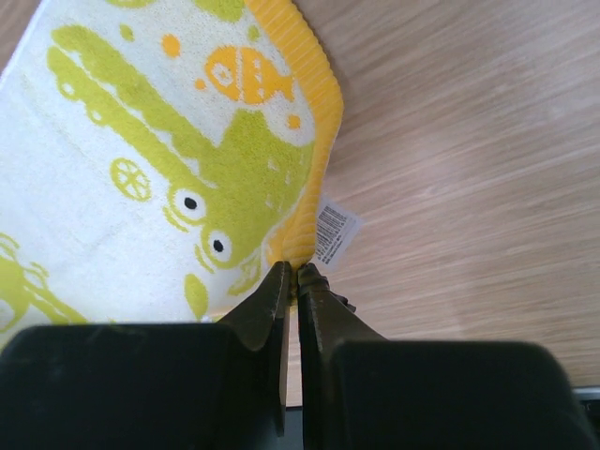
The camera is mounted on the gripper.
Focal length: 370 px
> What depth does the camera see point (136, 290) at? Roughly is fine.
12 in
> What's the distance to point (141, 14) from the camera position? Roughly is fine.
7 in
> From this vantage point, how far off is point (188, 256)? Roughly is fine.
11 in
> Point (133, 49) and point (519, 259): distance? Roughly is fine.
10 in
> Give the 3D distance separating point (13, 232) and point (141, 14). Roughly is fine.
10 in
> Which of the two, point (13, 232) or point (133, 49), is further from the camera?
Point (13, 232)
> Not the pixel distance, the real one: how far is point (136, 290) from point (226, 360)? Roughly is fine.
12 in
